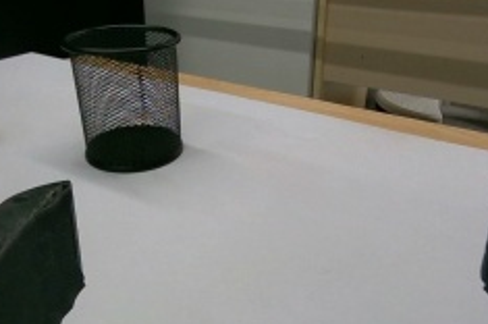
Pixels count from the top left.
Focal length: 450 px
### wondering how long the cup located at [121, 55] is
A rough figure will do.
roughly 12cm

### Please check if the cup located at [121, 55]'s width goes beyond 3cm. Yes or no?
yes

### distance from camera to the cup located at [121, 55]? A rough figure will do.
roughly 31cm

